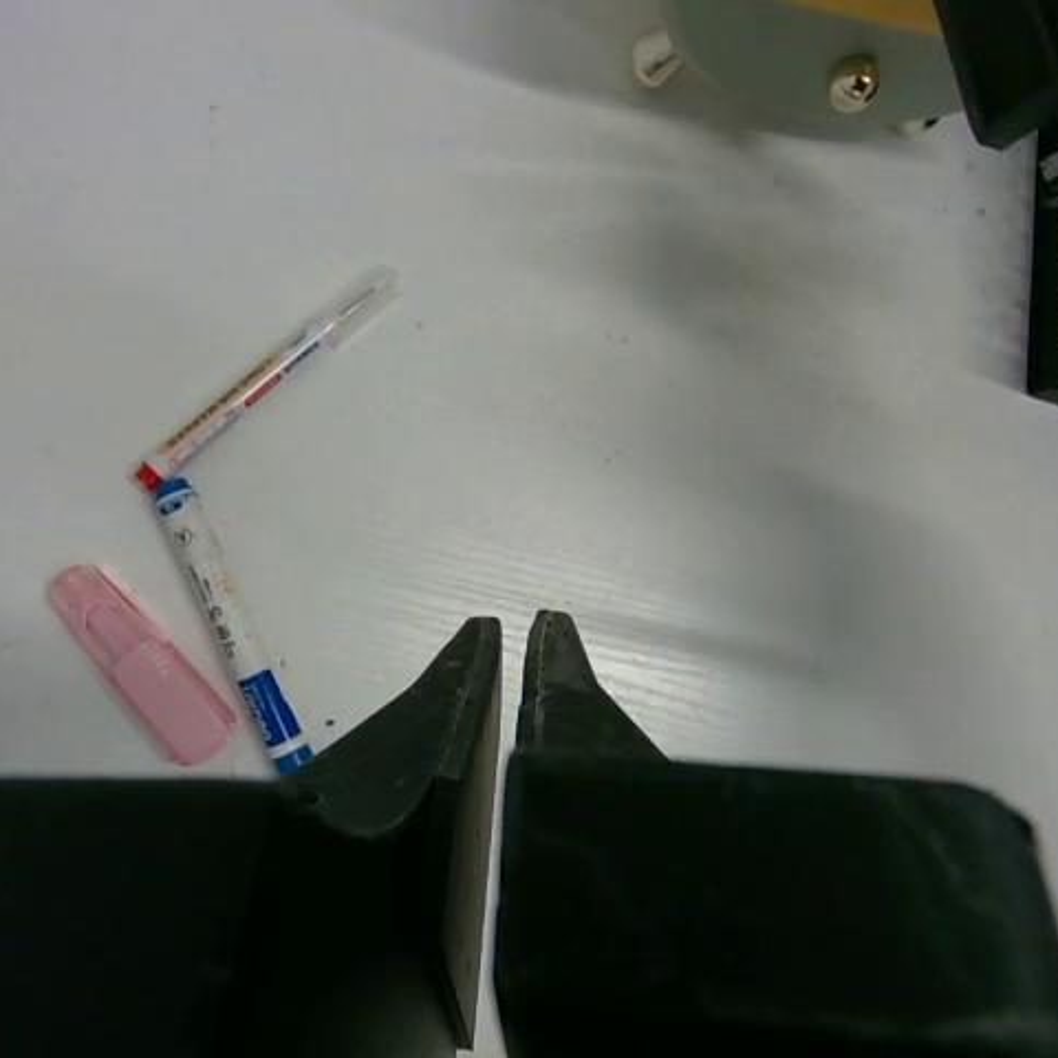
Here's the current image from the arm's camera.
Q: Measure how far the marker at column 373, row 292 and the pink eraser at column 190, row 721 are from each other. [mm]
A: 189
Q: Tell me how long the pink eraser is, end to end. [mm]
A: 87
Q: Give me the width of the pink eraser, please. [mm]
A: 25
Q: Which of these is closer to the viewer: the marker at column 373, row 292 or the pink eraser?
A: pink eraser
